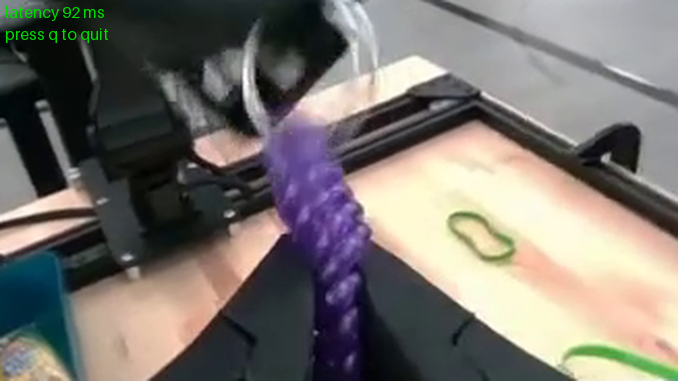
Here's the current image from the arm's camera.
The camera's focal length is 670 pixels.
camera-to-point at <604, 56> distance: 270 cm.
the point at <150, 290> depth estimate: 62 cm.
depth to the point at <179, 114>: 59 cm.
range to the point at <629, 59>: 266 cm.
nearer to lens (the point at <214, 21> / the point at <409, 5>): The point at <214, 21>.
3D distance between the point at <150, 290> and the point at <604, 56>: 247 cm.
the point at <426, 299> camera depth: 8 cm.
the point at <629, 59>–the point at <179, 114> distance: 244 cm.
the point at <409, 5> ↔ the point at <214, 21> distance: 335 cm.
